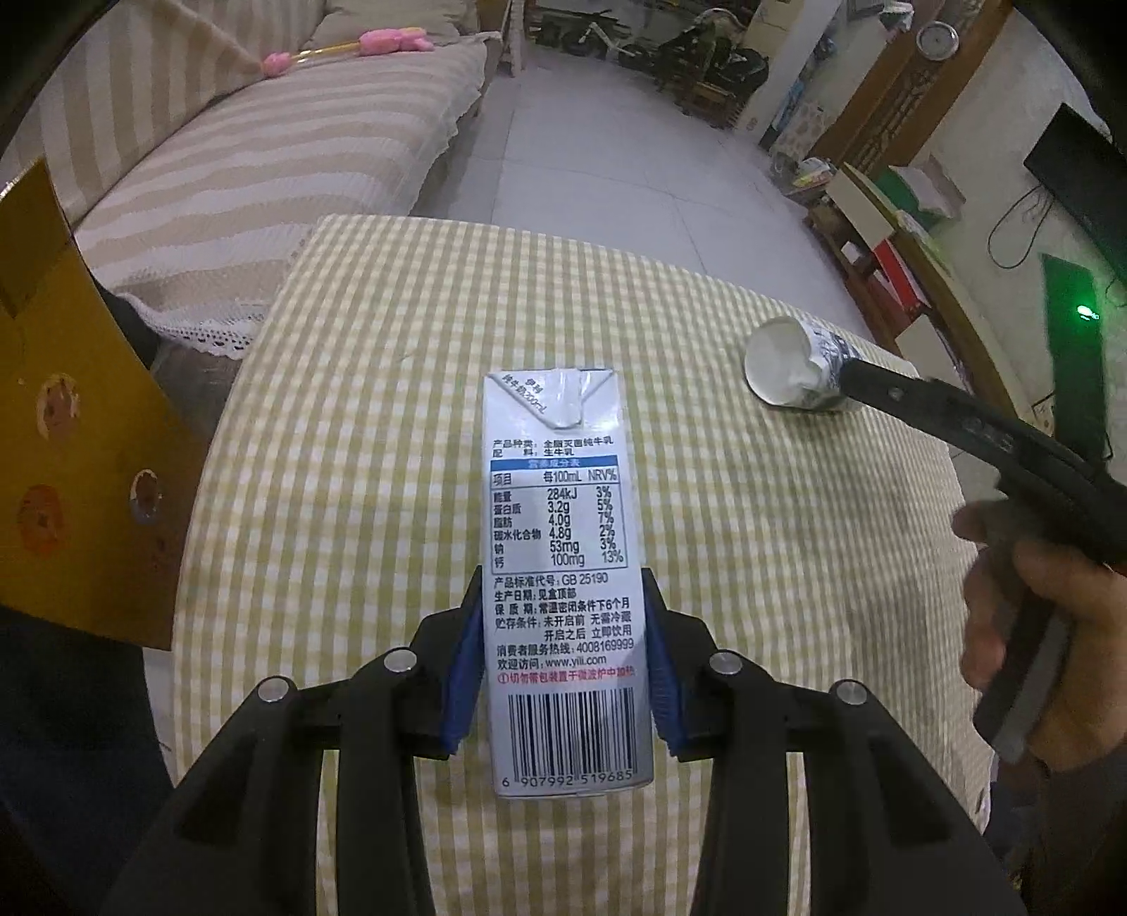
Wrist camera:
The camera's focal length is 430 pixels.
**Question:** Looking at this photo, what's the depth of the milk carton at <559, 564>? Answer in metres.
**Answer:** 0.103 m

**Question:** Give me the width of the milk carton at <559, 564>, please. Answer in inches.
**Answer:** 1.5 in

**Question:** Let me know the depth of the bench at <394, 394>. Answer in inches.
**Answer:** 6.7 in

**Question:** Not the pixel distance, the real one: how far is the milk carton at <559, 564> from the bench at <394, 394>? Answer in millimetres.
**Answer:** 111 mm

